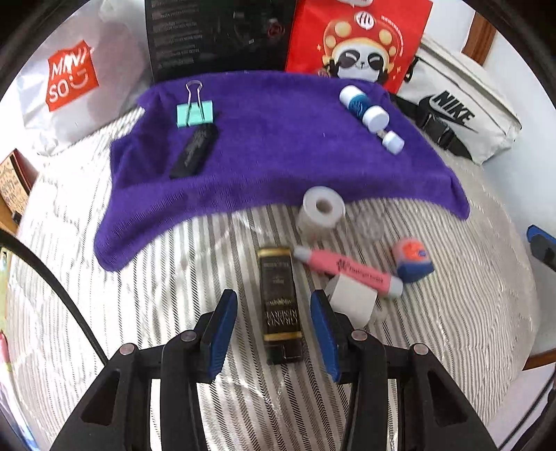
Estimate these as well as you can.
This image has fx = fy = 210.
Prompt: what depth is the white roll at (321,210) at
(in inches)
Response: approx. 5.7 in

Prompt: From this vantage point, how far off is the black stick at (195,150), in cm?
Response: approx. 17.0 cm

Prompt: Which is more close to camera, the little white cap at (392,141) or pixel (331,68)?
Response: the little white cap at (392,141)

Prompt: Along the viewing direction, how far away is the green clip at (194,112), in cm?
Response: approx. 19.5 cm

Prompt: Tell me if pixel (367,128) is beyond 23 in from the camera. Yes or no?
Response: no

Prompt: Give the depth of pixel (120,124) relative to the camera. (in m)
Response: approx. 0.214 m

